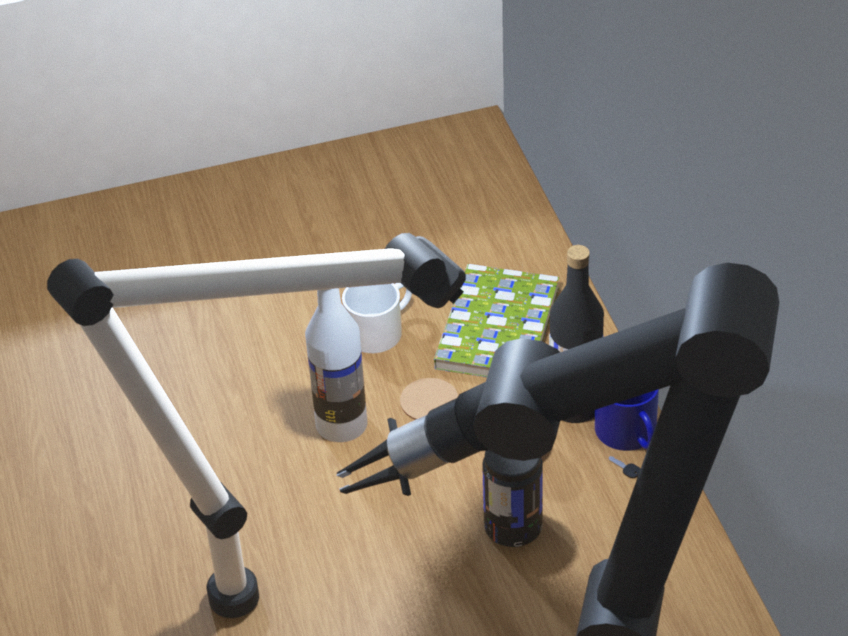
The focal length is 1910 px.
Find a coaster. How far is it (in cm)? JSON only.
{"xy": [425, 396], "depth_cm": 282.4}
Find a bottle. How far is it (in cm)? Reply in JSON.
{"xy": [336, 370], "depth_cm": 266.8}
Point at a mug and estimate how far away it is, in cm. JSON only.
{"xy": [377, 314], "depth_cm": 284.8}
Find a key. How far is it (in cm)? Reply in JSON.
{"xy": [627, 468], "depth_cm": 270.8}
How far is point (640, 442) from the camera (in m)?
2.71
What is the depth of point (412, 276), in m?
2.18
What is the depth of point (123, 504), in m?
2.70
